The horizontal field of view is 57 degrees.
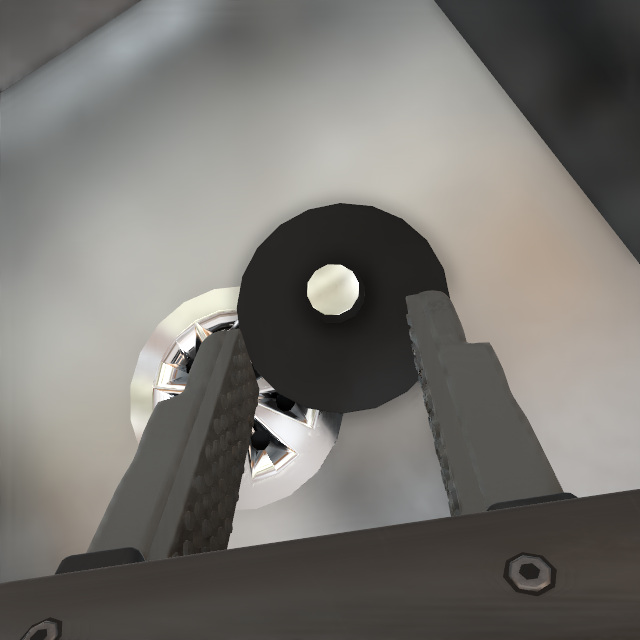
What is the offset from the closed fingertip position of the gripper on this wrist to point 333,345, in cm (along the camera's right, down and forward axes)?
(0.2, 0.3, 6.0)

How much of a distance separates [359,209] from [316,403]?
7.6 centimetres

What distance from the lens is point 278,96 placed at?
0.802 ft

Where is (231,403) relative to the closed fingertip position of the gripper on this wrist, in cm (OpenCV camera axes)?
(-2.2, 1.2, -2.4)

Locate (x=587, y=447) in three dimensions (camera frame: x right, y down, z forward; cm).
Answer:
(9.3, 4.4, 20.2)

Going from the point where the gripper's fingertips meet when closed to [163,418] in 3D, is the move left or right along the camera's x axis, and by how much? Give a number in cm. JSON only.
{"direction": "left", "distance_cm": 3.4}

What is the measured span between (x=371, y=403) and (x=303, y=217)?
3.02 inches

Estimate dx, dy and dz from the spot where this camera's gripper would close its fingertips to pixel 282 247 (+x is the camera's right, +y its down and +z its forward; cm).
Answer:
(-1.7, -3.5, 7.3)

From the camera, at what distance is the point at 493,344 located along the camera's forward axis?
21.3 cm

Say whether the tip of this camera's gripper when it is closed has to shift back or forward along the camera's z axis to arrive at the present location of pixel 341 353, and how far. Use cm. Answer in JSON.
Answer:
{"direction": "forward", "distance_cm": 5.9}

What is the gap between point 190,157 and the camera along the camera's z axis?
24.6cm

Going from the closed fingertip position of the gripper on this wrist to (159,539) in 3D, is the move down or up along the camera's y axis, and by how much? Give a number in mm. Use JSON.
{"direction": "down", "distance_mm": 27}

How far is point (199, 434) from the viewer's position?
0.111 meters

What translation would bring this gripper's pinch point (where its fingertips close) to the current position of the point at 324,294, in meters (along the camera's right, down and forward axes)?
(-0.001, -0.015, 0.045)

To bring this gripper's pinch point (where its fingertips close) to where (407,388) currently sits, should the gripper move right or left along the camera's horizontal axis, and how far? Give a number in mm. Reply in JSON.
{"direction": "right", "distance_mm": 29}

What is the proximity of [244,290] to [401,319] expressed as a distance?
6.2 centimetres

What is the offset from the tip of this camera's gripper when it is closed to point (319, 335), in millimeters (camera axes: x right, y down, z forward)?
(-3, -1, 62)

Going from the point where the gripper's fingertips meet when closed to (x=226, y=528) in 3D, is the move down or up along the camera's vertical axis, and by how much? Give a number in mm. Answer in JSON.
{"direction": "down", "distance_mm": 33}

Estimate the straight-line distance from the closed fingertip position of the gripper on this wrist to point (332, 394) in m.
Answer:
0.064

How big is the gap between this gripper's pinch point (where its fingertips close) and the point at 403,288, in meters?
0.070
